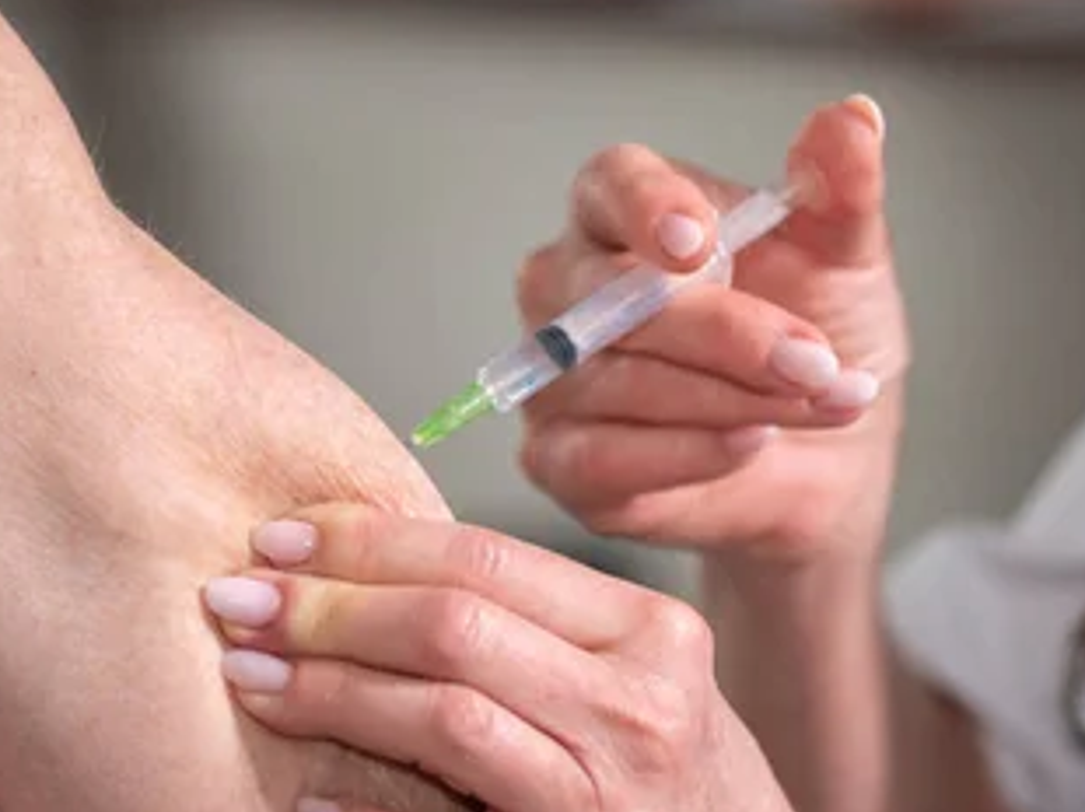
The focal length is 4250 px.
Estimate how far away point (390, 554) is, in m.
0.83
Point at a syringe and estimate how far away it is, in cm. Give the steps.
Location: (600, 320)
Endpoints: (414, 442), (796, 194)
Apparent span = sqrt((796 - 414)^2 + (442 - 194)^2) = 455 px
True span: about 9.9 cm
Distance from the camera = focal length * true span / apparent span = 4250 * 9.9 / 455 = 92.5 cm
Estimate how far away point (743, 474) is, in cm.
98.5
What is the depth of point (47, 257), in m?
0.83
